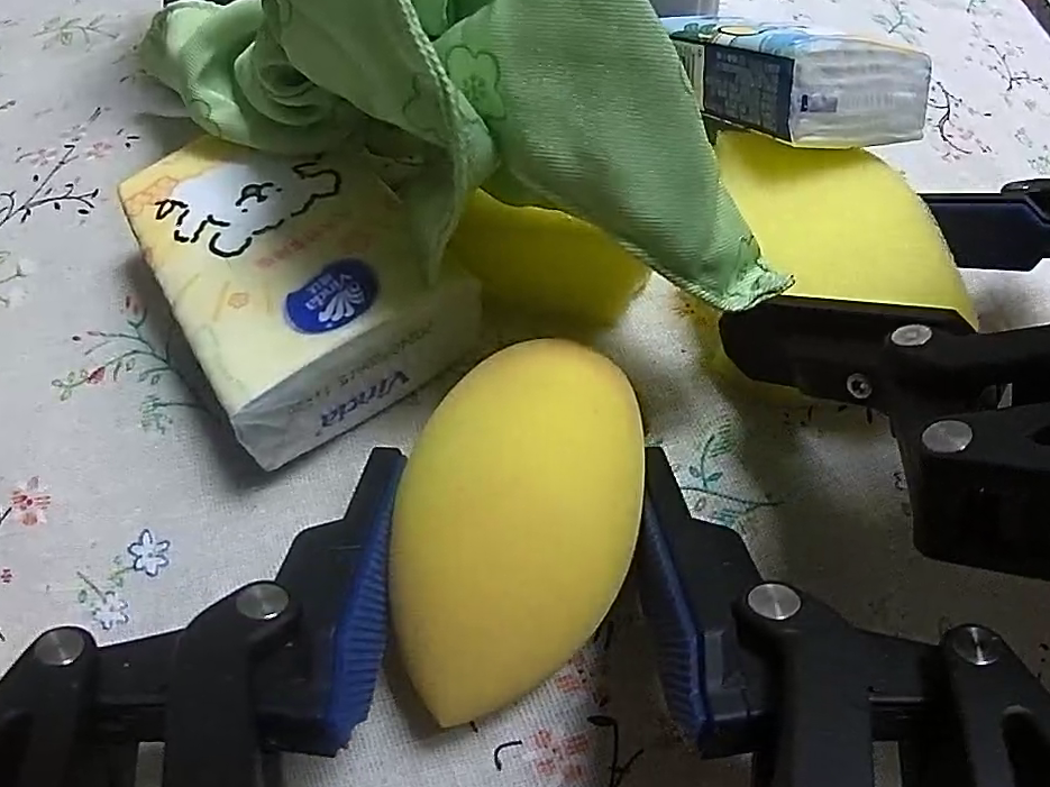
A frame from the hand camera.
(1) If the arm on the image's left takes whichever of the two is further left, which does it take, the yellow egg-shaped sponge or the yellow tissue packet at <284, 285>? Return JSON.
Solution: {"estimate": "the yellow tissue packet"}
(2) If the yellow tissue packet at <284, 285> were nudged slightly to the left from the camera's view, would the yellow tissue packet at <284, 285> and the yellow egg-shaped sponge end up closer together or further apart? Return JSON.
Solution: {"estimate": "further apart"}
